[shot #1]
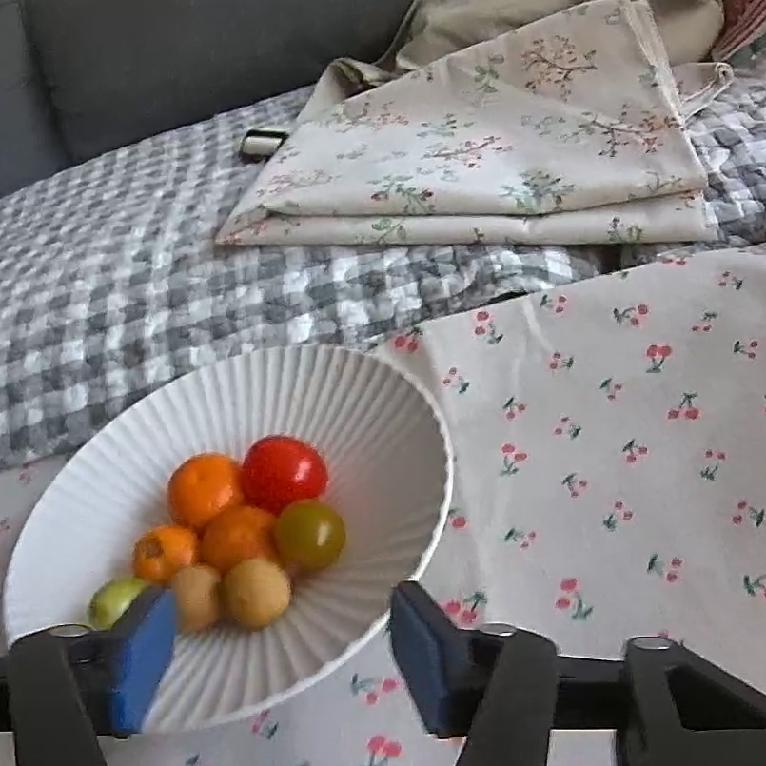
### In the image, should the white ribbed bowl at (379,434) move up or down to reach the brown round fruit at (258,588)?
Down

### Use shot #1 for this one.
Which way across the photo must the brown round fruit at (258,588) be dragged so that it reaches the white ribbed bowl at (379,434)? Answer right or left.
Right

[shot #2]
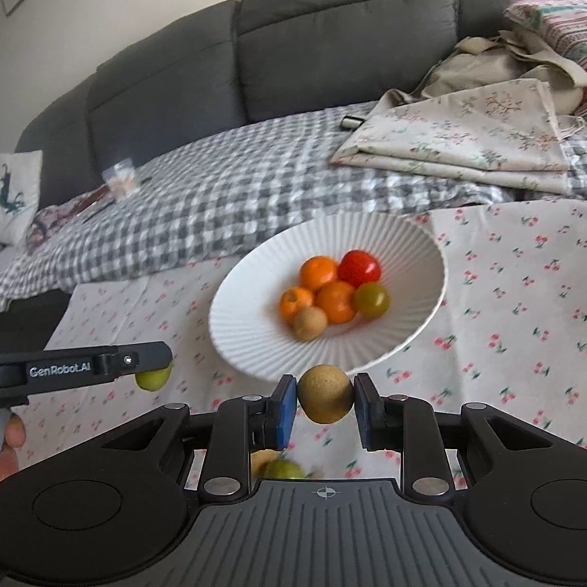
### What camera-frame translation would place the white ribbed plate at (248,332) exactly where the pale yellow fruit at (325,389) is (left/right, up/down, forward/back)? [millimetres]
Right 70 millimeters, down 2 millimeters, back 186 millimeters

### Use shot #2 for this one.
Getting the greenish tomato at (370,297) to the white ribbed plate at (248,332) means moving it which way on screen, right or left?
Left

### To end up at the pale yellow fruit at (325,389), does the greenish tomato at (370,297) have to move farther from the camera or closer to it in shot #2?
Closer

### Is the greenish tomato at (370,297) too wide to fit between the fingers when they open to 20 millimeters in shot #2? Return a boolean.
True

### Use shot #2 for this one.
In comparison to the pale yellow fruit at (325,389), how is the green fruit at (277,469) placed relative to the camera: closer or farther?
Farther

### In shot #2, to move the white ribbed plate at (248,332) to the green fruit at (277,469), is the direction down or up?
Down

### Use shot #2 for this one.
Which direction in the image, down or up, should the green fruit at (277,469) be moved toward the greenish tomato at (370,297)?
Up

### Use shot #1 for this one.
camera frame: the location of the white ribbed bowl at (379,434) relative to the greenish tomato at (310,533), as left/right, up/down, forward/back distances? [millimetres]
Right 32 millimeters, up 39 millimeters, forward 37 millimeters

